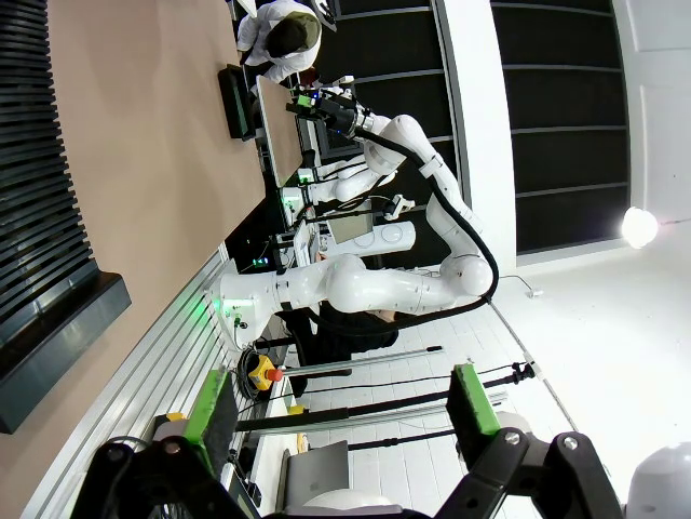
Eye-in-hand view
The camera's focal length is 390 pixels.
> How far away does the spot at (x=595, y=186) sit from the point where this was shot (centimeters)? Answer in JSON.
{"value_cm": 496.0}
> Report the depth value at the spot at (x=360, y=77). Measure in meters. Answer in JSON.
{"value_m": 4.515}
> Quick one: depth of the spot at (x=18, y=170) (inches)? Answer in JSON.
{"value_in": 8.1}
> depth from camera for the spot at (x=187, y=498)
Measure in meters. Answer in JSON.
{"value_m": 0.084}
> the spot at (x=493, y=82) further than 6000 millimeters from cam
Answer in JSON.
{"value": false}
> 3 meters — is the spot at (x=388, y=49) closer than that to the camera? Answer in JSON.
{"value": false}
